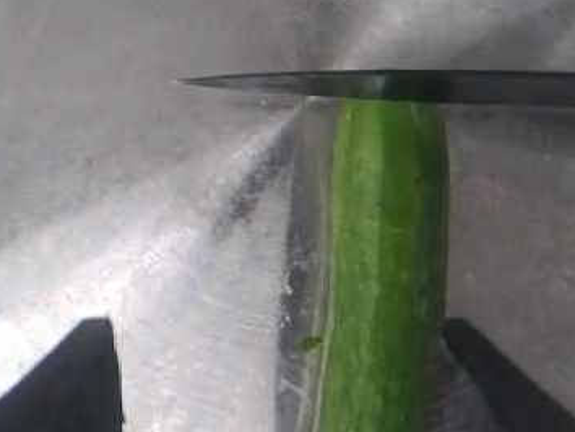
With respect to the gripper tips, the lateral displacement of the vegetable at pixel (374, 348) is 20 mm right.
The range from the camera to the vegetable at pixel (374, 348) is 159 mm.
